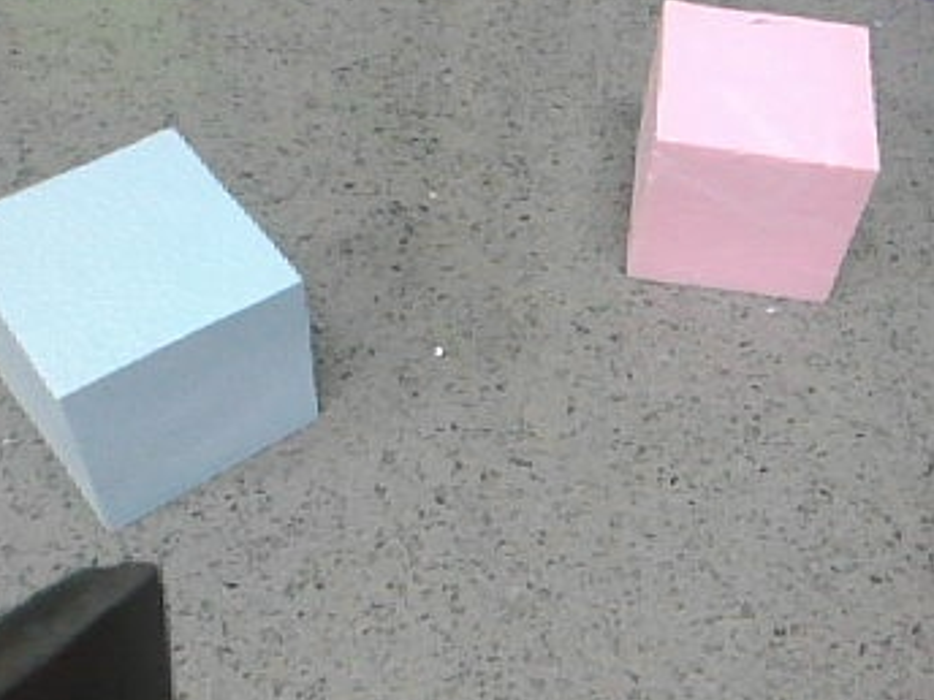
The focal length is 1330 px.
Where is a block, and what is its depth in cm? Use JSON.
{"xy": [142, 316], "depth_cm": 30.0}
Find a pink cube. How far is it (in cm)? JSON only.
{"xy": [758, 123], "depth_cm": 36.5}
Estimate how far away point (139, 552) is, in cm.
33.1
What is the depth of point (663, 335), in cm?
39.3
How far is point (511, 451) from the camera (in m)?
0.362
